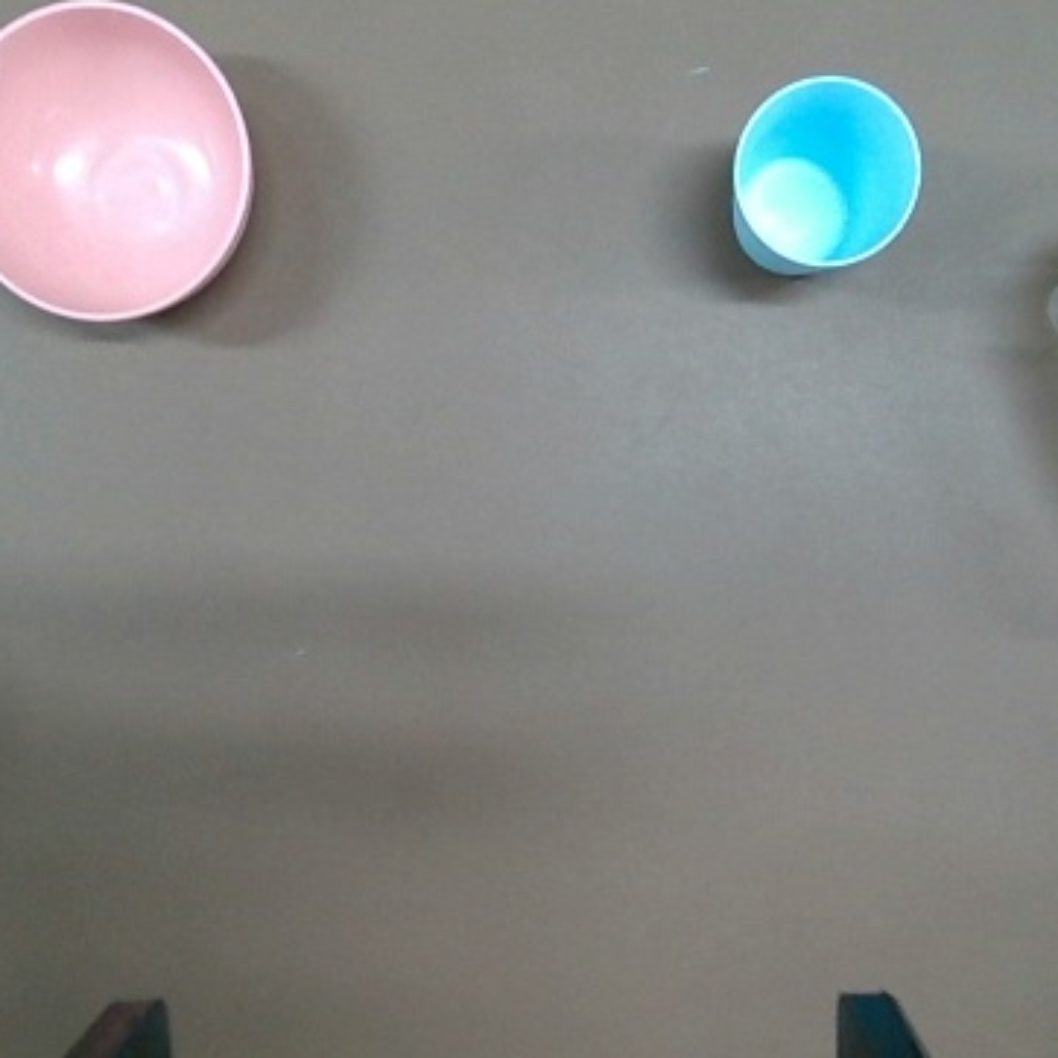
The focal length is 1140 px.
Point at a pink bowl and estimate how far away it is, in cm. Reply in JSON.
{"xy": [97, 156], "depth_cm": 52.1}
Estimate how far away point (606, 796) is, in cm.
56.9
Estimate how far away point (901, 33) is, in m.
0.527
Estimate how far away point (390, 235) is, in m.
0.540
